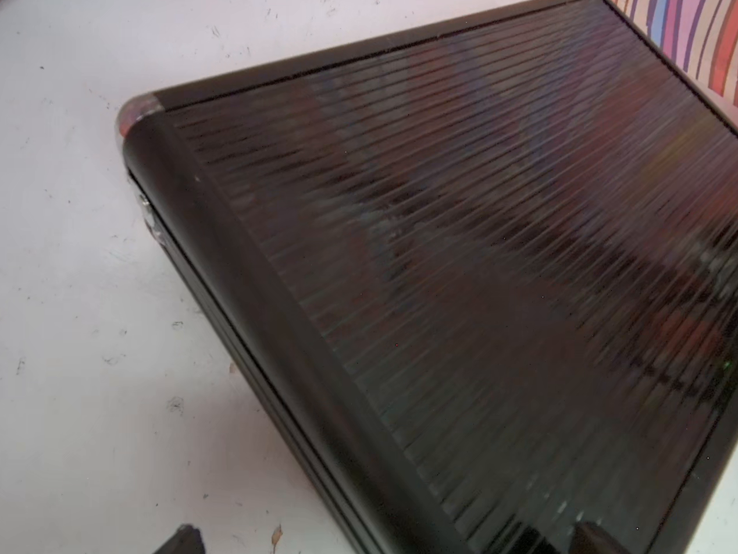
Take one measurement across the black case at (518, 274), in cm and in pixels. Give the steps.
True size ≈ 20.1 cm
Edges: (368, 39), (689, 542)
Apparent size = √((689 − 368)² + (542 − 39)²) = 597 px
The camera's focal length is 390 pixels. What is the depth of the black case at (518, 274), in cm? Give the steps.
Distance from the camera = focal length × true size / apparent size = 390 × 20.1 / 597 = 13.1 cm
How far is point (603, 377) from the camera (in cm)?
12.9
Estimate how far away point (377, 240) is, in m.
0.124
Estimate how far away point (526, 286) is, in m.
0.135
